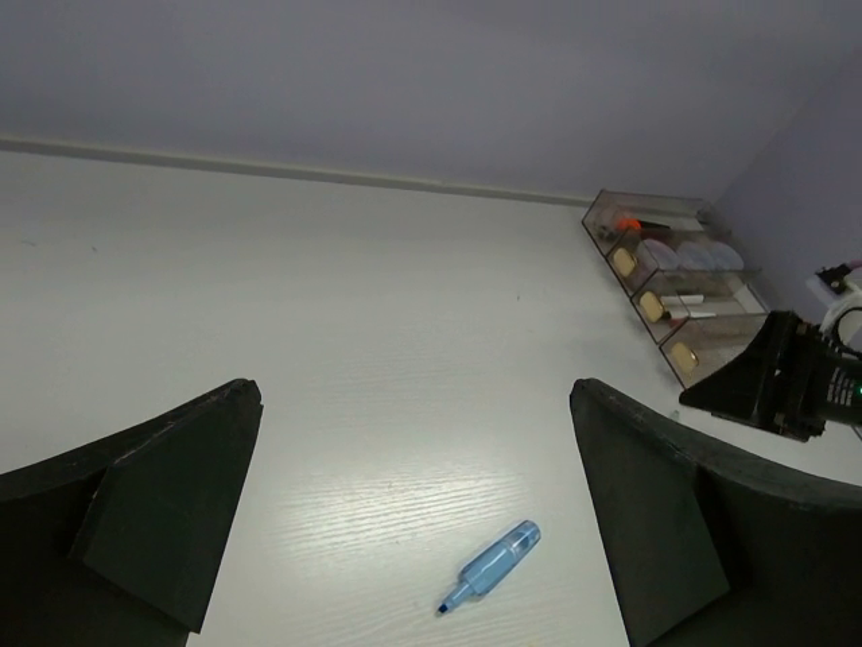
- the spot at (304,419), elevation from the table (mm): 0
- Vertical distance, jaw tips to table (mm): 308
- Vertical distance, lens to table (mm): 430
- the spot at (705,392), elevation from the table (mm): 115
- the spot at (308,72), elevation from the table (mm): 111
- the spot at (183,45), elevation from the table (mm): 116
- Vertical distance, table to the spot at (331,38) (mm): 154
